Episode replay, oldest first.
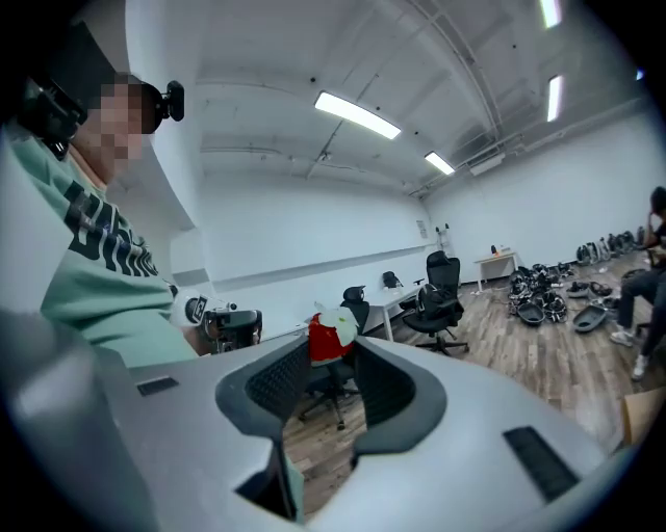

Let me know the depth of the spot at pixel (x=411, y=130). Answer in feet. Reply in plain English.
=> 7.0 feet.
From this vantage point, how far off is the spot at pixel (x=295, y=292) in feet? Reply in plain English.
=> Depth: 7.2 feet.
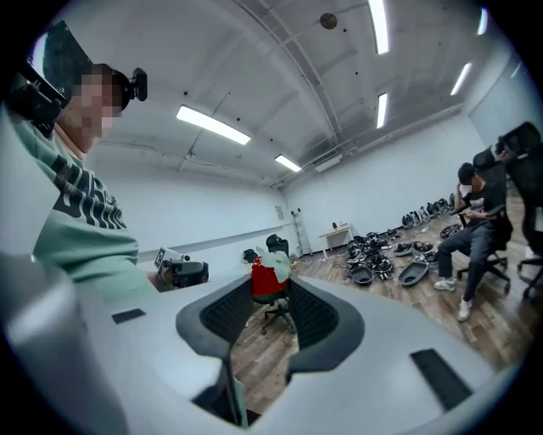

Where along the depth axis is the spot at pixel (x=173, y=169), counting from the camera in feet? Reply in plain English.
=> 7.2 feet from the camera.
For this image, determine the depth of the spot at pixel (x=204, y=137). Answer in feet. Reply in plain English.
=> 6.9 feet or so.
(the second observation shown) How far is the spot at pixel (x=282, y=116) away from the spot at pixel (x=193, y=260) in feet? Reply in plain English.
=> 11.1 feet or so.
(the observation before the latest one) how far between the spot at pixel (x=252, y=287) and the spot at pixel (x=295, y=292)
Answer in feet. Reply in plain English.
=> approx 2.0 feet
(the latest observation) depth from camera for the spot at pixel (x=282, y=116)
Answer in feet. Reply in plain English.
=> Maybe 7.6 feet.
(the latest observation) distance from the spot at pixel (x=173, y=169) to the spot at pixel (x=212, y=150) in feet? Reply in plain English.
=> Somewhere around 3.0 feet.
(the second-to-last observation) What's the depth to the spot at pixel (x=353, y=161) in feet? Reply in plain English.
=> That's 8.8 feet.
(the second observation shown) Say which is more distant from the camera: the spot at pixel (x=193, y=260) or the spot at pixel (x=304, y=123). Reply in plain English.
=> The spot at pixel (x=304, y=123), I'd say.
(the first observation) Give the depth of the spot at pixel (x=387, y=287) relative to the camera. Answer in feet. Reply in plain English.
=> Estimated at 9.7 feet.
